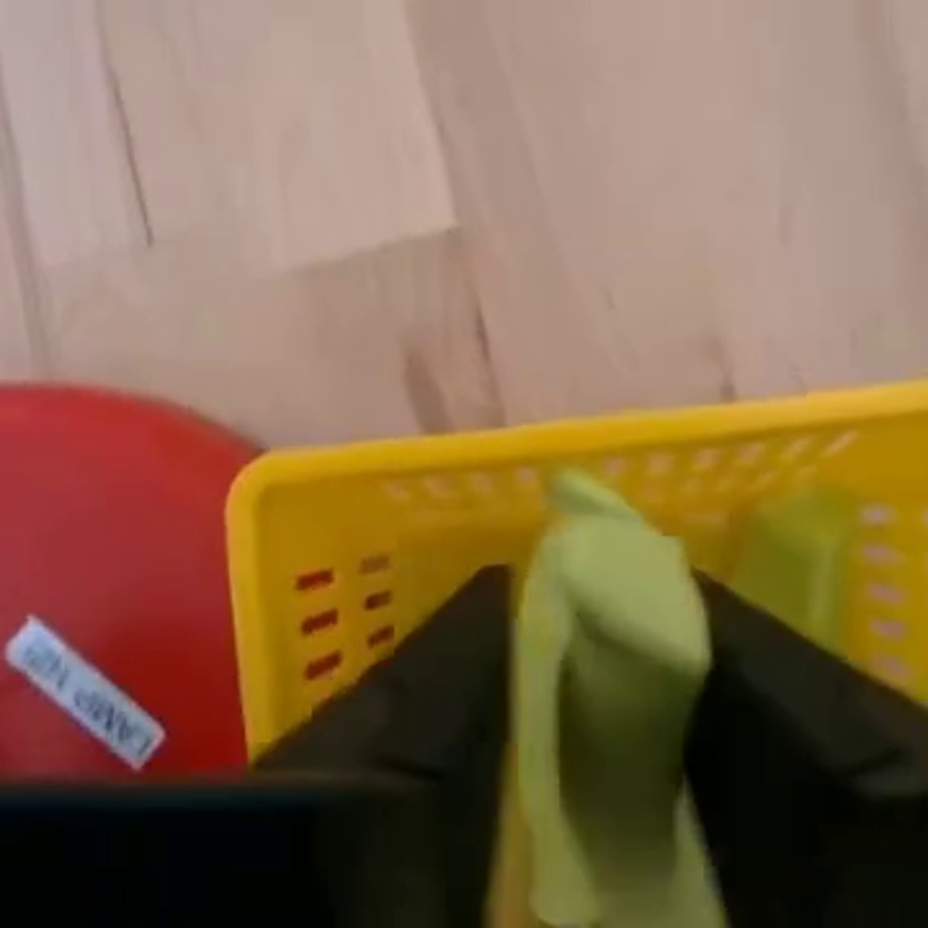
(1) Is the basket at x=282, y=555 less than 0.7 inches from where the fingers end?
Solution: no
